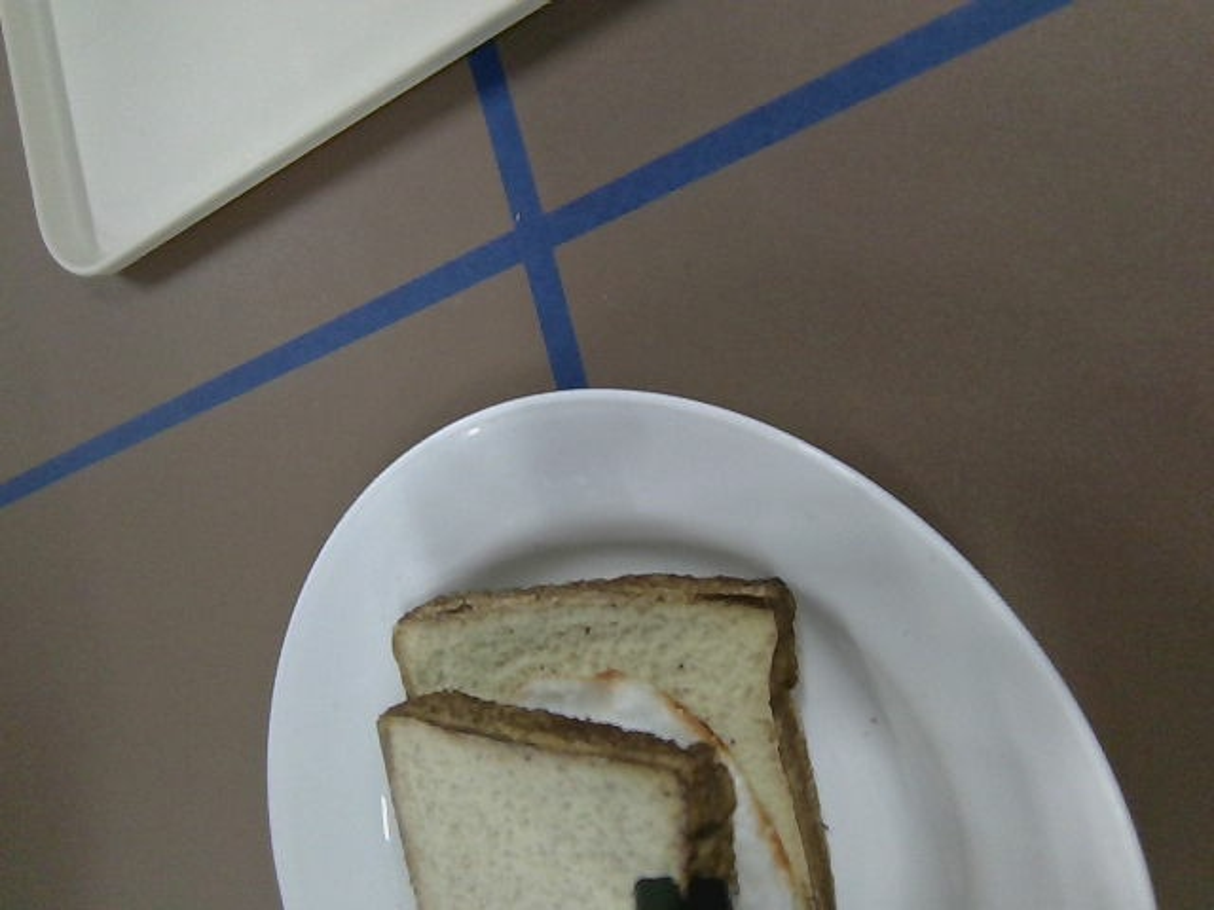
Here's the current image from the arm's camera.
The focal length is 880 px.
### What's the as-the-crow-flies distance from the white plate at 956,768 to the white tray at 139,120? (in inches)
13.9 inches

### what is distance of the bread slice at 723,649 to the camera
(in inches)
7.8 inches

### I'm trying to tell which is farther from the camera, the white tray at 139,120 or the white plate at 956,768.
The white tray

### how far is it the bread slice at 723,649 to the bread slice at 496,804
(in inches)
2.3 inches

